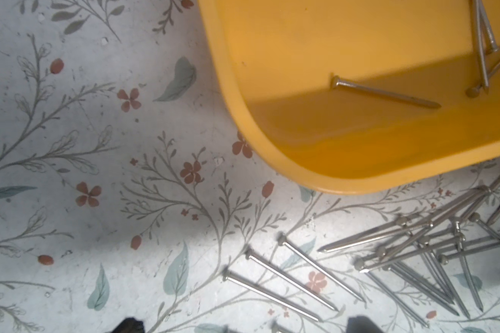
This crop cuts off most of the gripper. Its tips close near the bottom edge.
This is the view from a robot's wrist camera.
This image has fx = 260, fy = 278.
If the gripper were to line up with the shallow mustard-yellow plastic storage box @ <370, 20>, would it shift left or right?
right
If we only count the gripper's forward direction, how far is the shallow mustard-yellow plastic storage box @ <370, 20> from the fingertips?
11.1 centimetres
